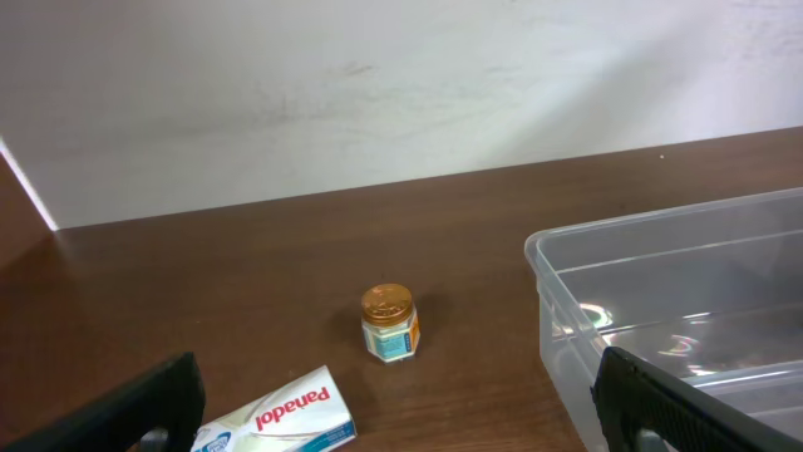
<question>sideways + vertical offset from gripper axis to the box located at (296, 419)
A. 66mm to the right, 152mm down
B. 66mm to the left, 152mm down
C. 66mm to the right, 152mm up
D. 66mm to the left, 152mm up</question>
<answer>B</answer>
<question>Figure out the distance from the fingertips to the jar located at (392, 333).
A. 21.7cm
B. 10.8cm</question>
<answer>A</answer>
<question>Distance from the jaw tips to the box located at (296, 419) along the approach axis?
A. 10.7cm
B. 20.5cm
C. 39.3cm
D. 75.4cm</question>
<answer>A</answer>
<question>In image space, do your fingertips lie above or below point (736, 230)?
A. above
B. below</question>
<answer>B</answer>
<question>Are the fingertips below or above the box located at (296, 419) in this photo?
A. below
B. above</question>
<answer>B</answer>
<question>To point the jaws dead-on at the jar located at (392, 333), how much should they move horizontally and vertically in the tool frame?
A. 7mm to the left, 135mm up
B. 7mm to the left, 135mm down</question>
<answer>B</answer>
